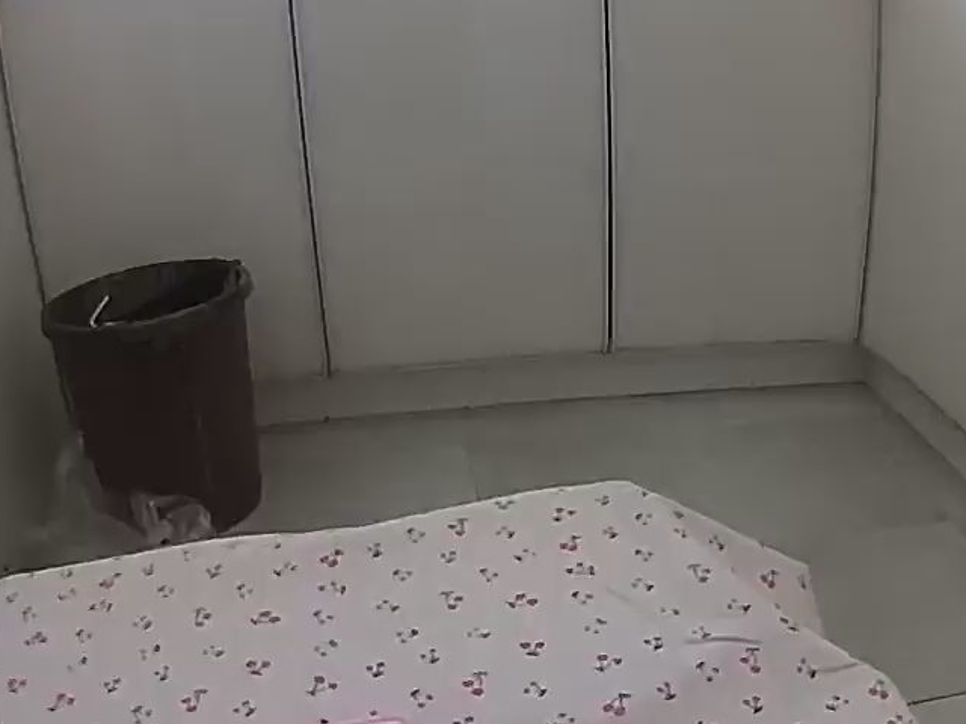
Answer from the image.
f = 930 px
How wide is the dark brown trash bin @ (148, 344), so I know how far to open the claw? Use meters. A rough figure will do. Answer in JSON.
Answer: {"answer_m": 0.22}
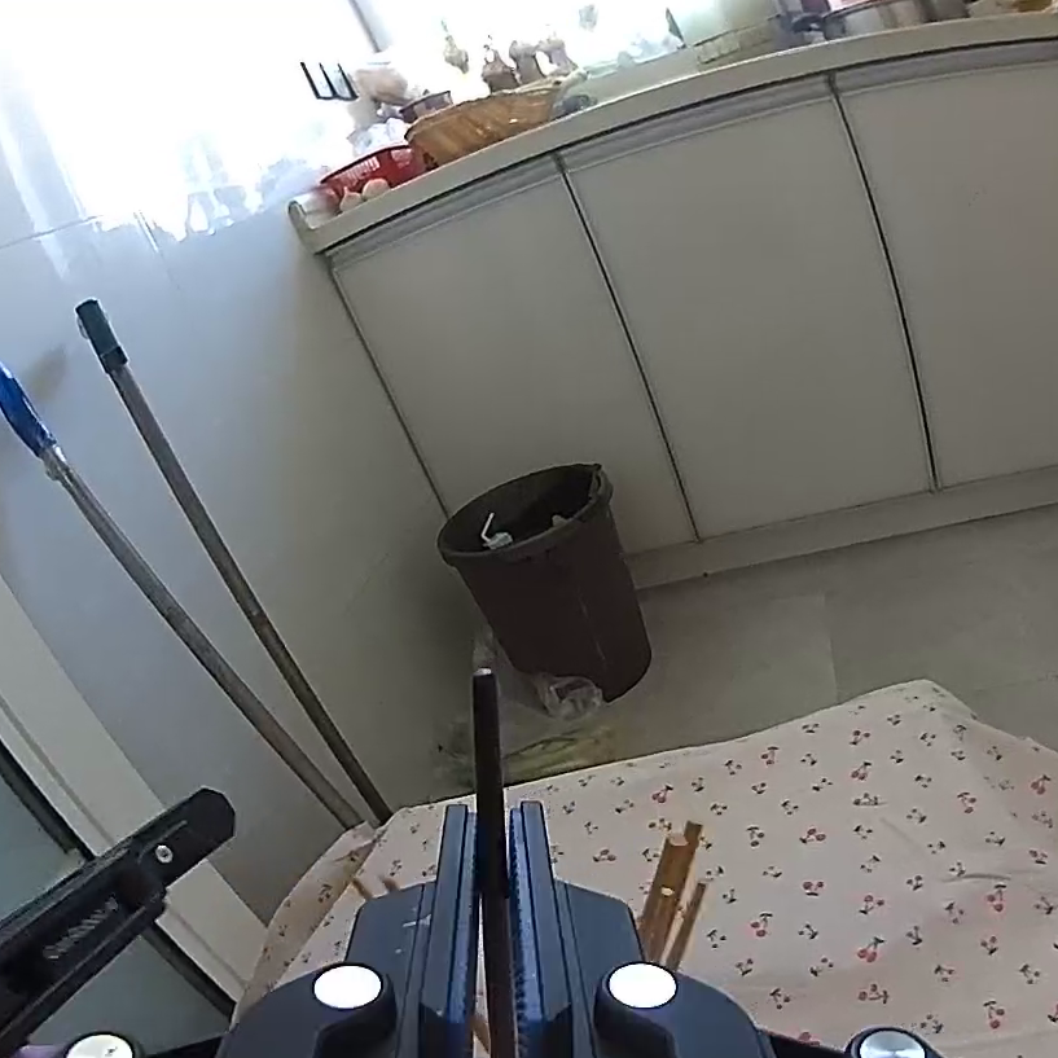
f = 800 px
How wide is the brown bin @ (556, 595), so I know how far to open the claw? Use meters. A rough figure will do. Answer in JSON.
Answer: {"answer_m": 0.21}
